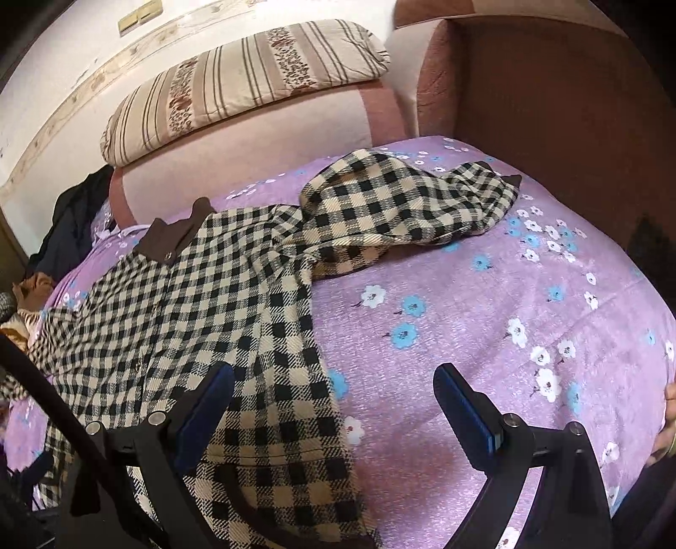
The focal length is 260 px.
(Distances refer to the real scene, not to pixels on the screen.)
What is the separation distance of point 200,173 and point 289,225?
35.6 cm

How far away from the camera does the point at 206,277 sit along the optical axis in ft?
1.010

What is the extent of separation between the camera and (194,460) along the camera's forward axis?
0.065 m

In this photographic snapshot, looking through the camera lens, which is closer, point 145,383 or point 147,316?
point 145,383

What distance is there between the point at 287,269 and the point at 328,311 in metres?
0.053

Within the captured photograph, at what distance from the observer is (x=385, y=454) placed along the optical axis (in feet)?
0.455

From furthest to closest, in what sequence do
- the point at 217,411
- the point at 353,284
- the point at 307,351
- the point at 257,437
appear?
the point at 353,284
the point at 307,351
the point at 257,437
the point at 217,411

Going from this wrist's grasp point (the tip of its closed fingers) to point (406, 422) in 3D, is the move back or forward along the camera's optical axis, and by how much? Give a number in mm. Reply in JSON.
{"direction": "forward", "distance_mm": 22}

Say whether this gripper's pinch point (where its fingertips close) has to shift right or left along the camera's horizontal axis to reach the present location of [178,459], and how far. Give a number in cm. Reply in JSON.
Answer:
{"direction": "left", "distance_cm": 4.9}

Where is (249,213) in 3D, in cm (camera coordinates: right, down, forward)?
(-12.8, -12.0, 37.0)

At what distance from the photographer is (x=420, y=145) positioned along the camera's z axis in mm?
496

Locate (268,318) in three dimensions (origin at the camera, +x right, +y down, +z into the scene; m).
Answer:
(-0.054, 0.023, 0.215)

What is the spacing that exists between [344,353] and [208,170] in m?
0.533

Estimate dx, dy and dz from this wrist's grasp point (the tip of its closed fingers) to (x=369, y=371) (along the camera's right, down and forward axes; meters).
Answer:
(0.026, 0.024, 0.057)

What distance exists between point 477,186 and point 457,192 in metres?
0.090

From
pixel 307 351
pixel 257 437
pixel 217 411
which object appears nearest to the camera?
pixel 217 411

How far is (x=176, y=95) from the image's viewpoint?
39.5 cm

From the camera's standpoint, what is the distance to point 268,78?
412 millimetres

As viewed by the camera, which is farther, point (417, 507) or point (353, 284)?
point (353, 284)

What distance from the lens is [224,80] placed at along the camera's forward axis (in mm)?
403

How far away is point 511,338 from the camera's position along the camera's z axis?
0.542 ft

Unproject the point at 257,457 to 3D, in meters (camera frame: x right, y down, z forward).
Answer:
(-0.051, 0.113, 0.145)

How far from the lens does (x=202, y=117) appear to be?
16.51 inches

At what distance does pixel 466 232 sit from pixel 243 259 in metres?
0.264

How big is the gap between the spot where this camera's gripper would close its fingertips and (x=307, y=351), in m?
0.066

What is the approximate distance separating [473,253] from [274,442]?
0.253 m

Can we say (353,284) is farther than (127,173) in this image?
No
